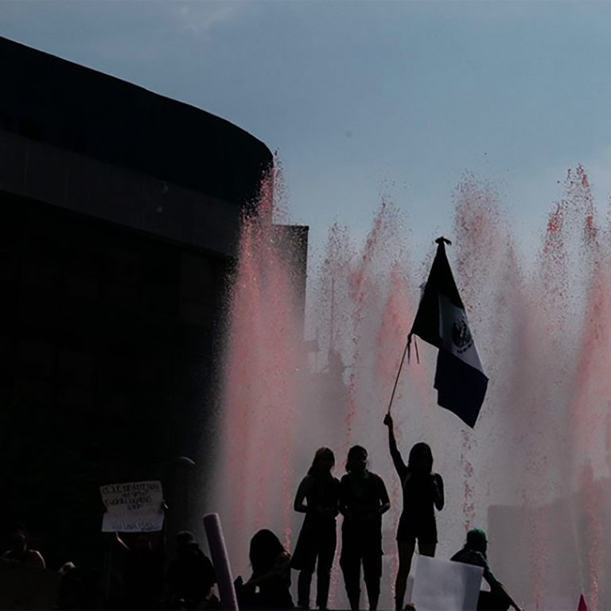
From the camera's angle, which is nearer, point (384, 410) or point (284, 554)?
point (284, 554)

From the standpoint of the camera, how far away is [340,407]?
47969 millimetres

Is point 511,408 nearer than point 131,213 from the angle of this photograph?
Yes

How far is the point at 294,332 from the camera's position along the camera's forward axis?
2024 inches

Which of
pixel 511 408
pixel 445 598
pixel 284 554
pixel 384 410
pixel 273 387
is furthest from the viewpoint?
pixel 273 387

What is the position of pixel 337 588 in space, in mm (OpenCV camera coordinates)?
(668, 5865, 36688)

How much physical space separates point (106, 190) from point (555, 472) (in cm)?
2084

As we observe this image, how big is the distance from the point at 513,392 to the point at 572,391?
1.12m

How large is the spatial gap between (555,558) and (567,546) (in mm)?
2989

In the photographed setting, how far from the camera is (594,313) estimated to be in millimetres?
32938

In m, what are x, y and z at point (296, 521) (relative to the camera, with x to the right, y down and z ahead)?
(-0.25, 6.01, 49.19)

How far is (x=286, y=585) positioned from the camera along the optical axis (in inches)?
503

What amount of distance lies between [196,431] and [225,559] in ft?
130

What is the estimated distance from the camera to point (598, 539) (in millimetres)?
33000

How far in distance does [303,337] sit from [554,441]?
19080 millimetres

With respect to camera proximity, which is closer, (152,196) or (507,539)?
(507,539)

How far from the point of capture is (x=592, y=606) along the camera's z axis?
28.3 meters

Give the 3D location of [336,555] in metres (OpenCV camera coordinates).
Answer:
(0.57, 4.53, 32.06)

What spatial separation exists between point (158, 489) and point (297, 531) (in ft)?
114

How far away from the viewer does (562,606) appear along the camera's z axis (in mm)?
32875

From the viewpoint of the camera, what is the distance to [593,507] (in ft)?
109

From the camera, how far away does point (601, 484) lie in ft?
111

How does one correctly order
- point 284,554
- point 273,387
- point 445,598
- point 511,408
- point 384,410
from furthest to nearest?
point 273,387, point 384,410, point 511,408, point 284,554, point 445,598
